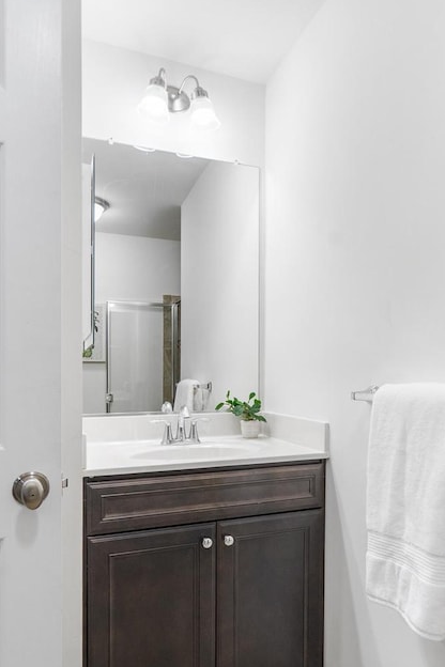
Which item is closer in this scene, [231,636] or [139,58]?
[231,636]

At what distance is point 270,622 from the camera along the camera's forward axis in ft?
5.38

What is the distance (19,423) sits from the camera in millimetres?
1076

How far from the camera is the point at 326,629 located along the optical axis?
5.60 feet

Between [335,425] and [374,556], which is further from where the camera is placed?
[335,425]

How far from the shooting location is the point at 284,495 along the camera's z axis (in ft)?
5.62

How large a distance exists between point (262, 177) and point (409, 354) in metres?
1.34

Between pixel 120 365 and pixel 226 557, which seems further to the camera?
pixel 120 365

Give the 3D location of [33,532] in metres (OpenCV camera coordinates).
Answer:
(-0.38, 0.41, 1.06)

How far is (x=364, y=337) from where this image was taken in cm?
159

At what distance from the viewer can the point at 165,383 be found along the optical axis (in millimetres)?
2237

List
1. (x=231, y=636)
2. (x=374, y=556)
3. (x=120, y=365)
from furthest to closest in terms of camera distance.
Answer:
1. (x=120, y=365)
2. (x=231, y=636)
3. (x=374, y=556)

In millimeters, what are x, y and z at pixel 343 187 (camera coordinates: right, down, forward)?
(404, -474, 1757)

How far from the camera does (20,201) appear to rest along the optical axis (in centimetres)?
112

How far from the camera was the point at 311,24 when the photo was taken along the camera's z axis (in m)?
2.04

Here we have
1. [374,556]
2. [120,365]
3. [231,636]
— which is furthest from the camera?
[120,365]

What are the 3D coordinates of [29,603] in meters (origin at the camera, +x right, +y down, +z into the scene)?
(-0.39, 0.55, 1.04)

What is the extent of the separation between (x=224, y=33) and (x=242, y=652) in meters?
2.25

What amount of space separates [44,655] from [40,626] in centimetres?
6

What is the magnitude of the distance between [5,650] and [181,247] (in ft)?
5.41

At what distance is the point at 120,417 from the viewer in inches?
84.3

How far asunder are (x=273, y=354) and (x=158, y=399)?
1.73ft

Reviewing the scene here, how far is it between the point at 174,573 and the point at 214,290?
122cm
